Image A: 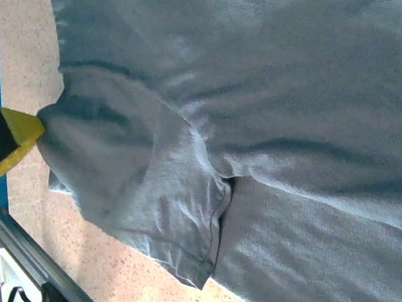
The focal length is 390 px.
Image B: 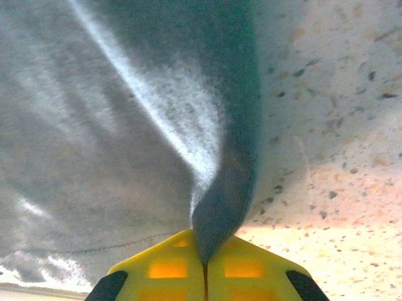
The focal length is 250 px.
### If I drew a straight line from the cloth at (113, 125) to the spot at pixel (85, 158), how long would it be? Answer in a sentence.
It comes to 1.9 centimetres.

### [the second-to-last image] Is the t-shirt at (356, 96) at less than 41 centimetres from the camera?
Yes.

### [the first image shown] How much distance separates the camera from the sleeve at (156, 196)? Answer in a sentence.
It's 34.1 centimetres away.

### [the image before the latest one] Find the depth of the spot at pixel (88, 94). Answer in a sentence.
The camera is 39.2 centimetres from the spot at pixel (88, 94).

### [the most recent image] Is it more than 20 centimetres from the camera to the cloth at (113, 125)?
No.

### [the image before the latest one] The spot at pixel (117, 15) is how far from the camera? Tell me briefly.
About 34.7 centimetres.

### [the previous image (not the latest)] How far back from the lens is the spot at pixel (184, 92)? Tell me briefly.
Estimated at 29.8 centimetres.

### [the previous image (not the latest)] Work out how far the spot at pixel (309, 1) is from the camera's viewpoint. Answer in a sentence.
The depth is 21.7 centimetres.

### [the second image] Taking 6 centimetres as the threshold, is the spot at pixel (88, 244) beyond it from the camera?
Yes.

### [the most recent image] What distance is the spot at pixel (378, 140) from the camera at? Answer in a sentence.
The depth is 6.9 centimetres.

